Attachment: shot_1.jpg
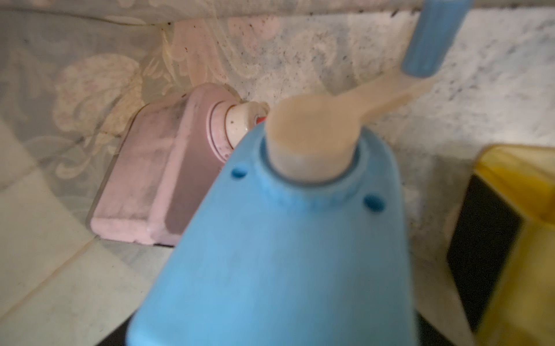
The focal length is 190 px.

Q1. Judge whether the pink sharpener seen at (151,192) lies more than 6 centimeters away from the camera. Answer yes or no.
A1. yes

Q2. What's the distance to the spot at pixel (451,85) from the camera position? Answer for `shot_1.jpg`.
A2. 7.2 centimeters from the camera.

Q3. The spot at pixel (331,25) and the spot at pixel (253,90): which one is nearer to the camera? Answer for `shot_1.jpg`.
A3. The closer one is the spot at pixel (331,25).

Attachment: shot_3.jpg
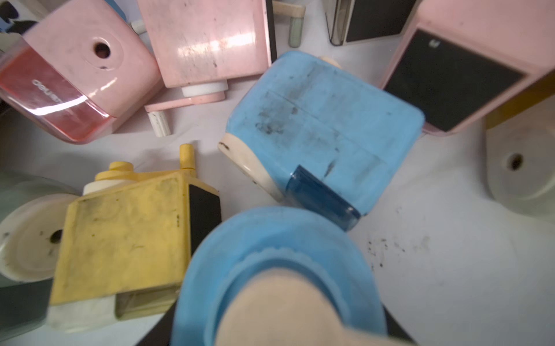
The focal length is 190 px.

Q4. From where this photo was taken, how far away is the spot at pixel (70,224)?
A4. The camera is 10.2 centimeters from the spot at pixel (70,224).

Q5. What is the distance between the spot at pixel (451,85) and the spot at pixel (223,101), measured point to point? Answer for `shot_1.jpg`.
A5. My estimate is 9.9 centimeters.

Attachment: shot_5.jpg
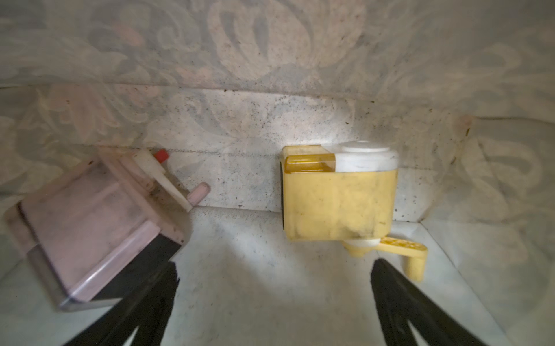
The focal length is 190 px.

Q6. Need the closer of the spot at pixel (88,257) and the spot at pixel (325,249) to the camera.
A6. That would be the spot at pixel (88,257).

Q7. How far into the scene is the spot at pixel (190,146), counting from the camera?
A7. It's 17.4 centimeters away.

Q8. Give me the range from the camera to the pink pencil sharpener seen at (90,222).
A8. 11.5 centimeters from the camera.

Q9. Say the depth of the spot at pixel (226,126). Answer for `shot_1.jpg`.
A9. About 10.1 centimeters from the camera.

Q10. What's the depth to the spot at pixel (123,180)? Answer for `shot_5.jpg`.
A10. I'd estimate 13.3 centimeters.

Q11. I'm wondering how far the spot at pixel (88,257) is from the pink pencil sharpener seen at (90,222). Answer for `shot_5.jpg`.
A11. roughly 2.0 centimeters

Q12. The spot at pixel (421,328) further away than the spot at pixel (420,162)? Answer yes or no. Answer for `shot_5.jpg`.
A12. no

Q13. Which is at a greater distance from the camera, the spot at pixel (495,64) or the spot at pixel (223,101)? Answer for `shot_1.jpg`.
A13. The more distant is the spot at pixel (223,101).

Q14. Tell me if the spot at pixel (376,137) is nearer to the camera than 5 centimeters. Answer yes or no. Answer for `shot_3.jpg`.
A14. no

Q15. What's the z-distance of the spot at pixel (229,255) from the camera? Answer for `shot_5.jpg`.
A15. It's 16.3 centimeters away.

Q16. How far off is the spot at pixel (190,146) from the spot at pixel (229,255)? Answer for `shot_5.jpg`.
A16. The distance is about 9.4 centimeters.

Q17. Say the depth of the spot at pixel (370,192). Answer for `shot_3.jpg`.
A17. About 7.2 centimeters.

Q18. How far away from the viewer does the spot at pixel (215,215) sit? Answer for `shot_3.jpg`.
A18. About 12.2 centimeters.

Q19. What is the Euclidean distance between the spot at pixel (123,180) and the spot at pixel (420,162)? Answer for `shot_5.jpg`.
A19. Roughly 23.7 centimeters.

